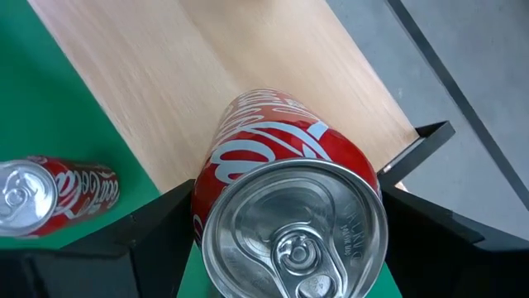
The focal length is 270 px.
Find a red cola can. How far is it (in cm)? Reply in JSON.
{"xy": [291, 222], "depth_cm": 7.1}
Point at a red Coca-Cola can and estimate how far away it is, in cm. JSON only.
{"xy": [59, 190], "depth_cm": 20.2}
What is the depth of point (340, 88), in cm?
22.0
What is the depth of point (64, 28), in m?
0.191
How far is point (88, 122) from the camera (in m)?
0.322
